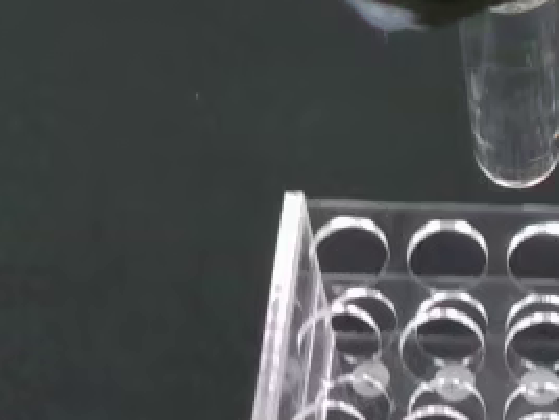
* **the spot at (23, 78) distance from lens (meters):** 0.444
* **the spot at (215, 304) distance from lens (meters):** 0.384
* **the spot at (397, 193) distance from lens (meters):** 0.396
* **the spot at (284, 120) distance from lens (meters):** 0.418
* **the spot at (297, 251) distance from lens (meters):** 0.307
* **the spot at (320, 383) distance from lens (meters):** 0.342
